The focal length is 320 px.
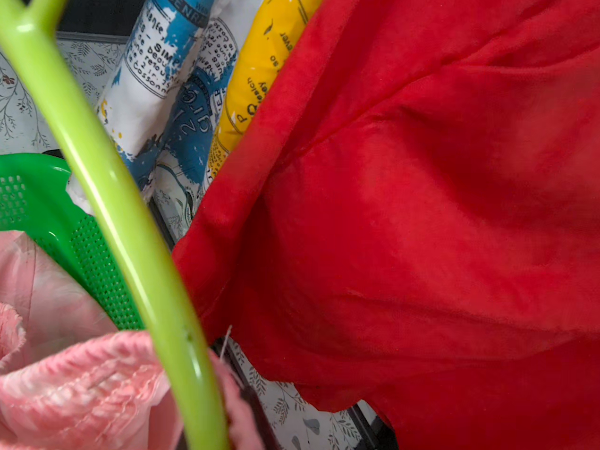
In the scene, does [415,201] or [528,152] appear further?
[415,201]

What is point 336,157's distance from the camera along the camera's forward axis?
170 mm

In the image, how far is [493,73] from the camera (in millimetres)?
126

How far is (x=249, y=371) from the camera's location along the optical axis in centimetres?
44.6

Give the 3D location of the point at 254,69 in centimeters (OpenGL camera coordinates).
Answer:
(-2.7, 8.2, -17.7)

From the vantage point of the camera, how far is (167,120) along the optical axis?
0.687 feet

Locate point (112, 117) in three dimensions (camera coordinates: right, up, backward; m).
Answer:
(-0.123, 0.066, -0.186)

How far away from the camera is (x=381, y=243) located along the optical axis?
19.1 cm

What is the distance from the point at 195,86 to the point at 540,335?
0.314 m

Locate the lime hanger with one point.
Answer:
(105, 182)

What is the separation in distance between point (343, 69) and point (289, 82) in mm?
25

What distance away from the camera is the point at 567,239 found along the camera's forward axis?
206 mm

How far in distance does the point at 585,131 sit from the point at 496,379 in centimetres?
29.4

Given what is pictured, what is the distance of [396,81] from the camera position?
14.1cm

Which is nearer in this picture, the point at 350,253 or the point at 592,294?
the point at 350,253

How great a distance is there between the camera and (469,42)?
12.7 cm

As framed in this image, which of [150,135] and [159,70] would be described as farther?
[150,135]

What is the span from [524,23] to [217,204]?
0.141 m
